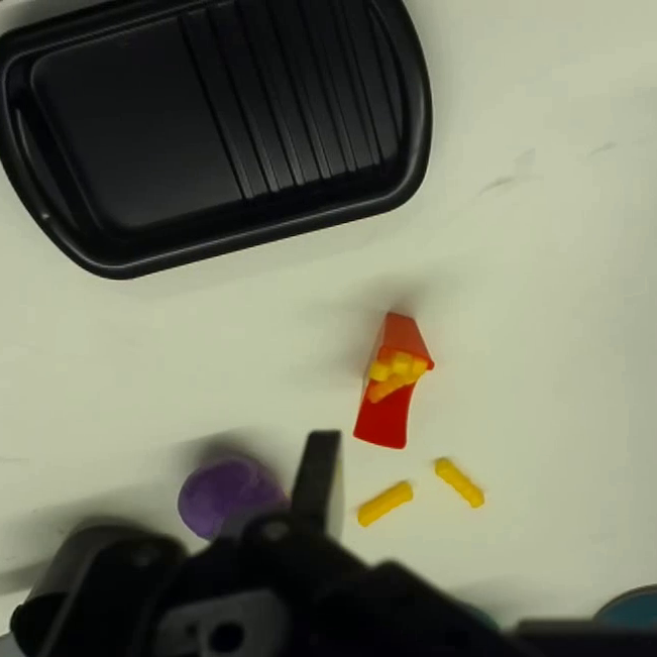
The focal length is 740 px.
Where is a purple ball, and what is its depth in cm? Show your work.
Location: (231, 487)
Edges: (179, 514), (271, 474)
Size in pixels = sqrt((271 - 179)**2 + (514 - 474)**2) = 100 px
Physical size ~ 7.3 cm
Distance = focal length * physical size / size in pixels = 740 * 7.3 / 100 = 54.0 cm
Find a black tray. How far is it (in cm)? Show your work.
Location: (213, 124)
Edges: (5, 170), (424, 60)
Size in pixels = sqrt((424 - 5)**2 + (170 - 60)**2) = 433 px
Physical size ~ 26.1 cm
Distance = focal length * physical size / size in pixels = 740 * 26.1 / 433 = 44.6 cm
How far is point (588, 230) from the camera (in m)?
0.505
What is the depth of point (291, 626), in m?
0.107
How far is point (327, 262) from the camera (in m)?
0.511
